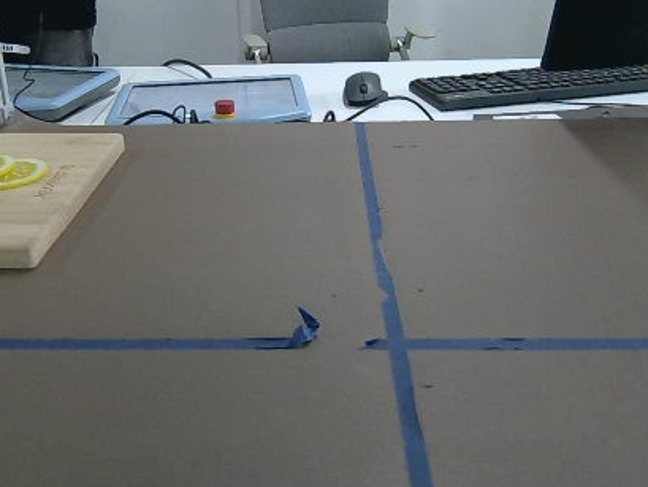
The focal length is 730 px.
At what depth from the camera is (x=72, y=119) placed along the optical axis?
1107 mm

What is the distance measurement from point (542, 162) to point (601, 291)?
220 millimetres

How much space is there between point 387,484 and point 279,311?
14.7 centimetres

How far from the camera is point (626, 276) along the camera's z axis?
1.613ft

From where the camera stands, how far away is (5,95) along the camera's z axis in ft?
2.42

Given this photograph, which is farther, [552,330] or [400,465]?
[552,330]

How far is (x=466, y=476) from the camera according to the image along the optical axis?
335 millimetres

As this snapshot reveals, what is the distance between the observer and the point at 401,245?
52.8 cm

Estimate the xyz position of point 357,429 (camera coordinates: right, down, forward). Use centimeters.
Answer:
(1.6, 8.9, 36.0)

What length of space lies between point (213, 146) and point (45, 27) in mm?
1143

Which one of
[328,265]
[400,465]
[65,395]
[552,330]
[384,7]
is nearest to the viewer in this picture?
[400,465]

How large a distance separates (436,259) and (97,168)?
300 mm

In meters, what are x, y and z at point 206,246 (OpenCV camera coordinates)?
(-0.085, 0.002, 0.524)

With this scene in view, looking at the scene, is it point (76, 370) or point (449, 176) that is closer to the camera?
point (76, 370)

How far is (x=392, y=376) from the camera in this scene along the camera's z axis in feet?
1.30

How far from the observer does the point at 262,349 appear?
1.366 ft

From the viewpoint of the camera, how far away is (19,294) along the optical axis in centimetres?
46.5

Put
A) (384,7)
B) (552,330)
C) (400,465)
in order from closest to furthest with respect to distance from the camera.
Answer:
(400,465) < (552,330) < (384,7)

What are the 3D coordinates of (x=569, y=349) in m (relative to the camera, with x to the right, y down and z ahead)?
(0.135, 0.058, 0.420)

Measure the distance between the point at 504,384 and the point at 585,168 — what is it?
12.93 inches

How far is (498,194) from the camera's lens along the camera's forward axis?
0.61 m

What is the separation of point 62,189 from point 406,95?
759mm

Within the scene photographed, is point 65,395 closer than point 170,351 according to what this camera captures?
Yes
